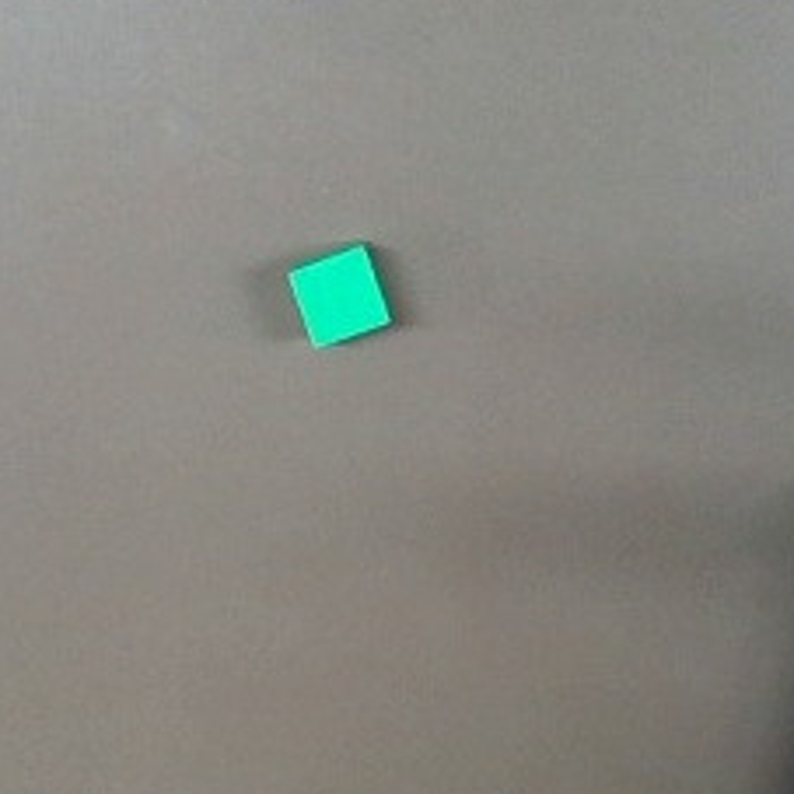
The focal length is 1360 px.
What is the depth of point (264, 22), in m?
0.590
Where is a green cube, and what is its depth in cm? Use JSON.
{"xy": [337, 292], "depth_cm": 59.4}
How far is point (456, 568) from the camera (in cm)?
63.5
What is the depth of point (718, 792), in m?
0.648
